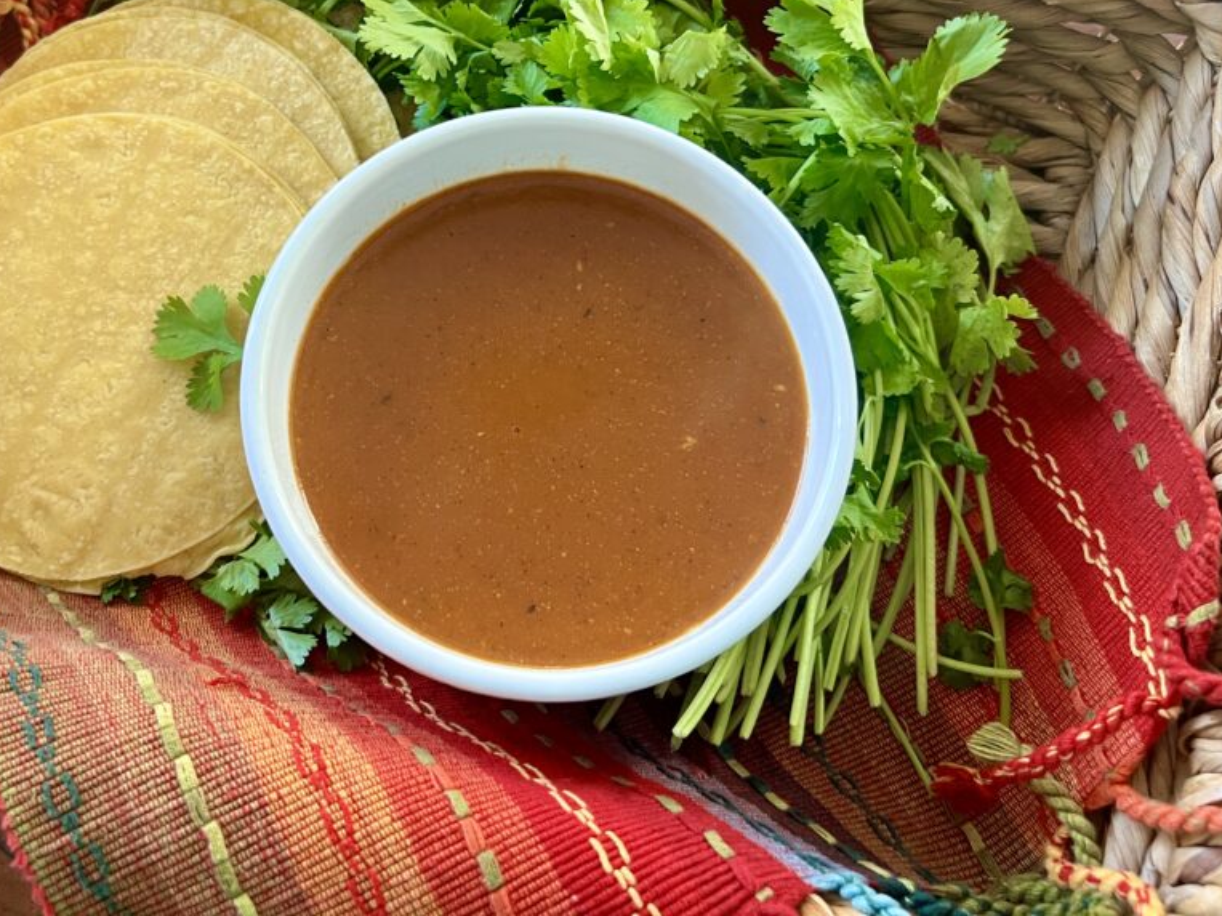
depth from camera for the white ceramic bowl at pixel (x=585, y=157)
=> 49.3 cm
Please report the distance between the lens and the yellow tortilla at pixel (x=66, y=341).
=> 51.5 cm
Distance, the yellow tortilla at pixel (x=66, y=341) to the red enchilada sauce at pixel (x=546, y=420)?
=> 13.8 cm
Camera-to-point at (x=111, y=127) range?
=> 51.6 cm
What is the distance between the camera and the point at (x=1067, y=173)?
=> 53.9 cm
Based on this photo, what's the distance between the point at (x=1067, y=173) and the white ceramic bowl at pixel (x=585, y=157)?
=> 15.0 cm
